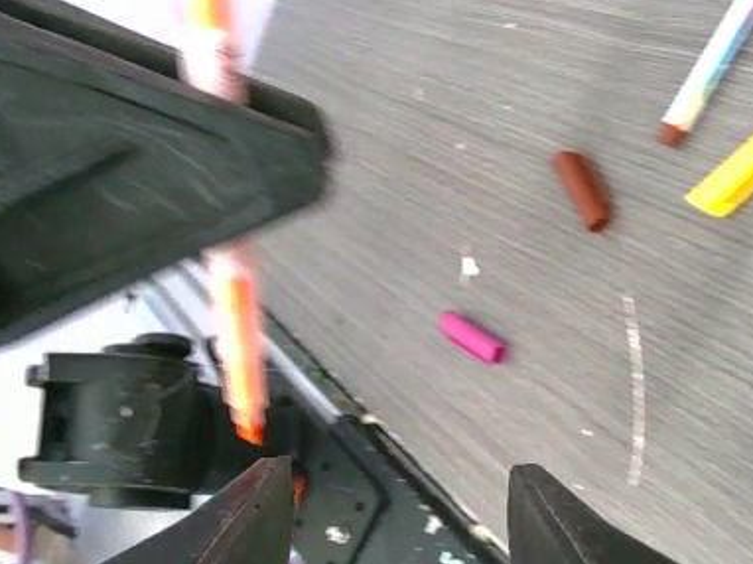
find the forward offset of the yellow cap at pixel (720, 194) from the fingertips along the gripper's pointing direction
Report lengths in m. 0.158 m
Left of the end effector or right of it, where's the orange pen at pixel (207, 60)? left
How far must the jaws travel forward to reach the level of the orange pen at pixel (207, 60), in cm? 5.2 cm
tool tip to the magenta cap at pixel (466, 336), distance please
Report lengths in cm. 23.3 cm
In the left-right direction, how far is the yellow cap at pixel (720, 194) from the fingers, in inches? right: 4.7 in
